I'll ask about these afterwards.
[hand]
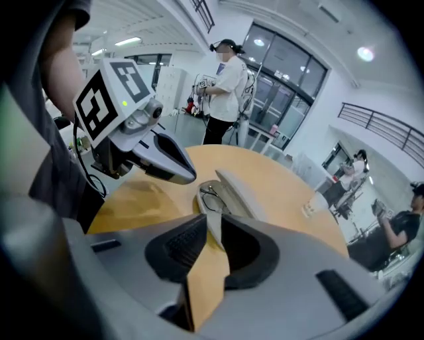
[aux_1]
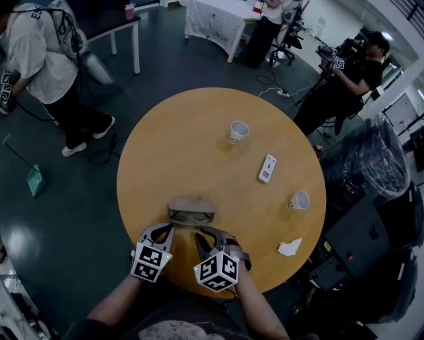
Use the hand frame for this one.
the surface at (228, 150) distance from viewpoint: 0.46 metres
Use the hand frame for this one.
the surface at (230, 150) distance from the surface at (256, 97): 4.03 metres
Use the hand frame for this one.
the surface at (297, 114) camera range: 3.00 metres
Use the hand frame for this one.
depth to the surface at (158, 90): 3.14 metres
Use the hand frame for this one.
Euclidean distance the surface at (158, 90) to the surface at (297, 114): 5.58 metres
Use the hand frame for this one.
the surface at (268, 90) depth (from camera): 2.90 metres
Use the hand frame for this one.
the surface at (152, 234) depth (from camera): 0.06 metres
